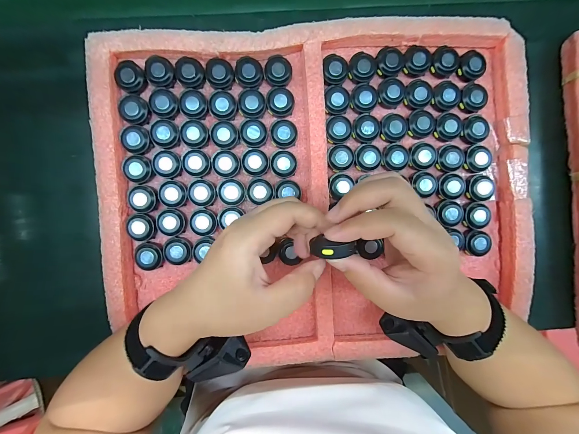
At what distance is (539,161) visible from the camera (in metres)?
0.333

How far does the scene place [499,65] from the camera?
0.933 feet

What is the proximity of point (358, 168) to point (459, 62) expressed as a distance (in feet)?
0.516

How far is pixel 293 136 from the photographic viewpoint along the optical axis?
0.904ft

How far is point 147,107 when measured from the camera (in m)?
0.269

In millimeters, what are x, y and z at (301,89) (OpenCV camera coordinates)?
(13, -141, 284)

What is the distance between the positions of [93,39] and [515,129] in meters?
0.451

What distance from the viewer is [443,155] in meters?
0.282

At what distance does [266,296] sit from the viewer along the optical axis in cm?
16.6

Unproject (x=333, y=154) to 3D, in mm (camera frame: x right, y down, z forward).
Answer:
(48, -68, 278)

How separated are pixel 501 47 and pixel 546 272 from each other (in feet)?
0.938

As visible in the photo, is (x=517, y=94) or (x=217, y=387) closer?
(x=517, y=94)

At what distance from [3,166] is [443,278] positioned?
52.0 cm

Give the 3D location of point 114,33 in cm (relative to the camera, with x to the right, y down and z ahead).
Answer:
(-17.5, -18.3, 25.7)

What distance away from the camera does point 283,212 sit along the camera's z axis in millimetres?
171

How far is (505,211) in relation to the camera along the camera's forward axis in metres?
0.290

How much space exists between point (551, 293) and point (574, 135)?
200 mm

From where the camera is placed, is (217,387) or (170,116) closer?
(170,116)

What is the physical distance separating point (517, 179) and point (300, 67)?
0.888ft

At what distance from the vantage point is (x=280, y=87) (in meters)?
0.272

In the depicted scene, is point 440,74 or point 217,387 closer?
point 440,74
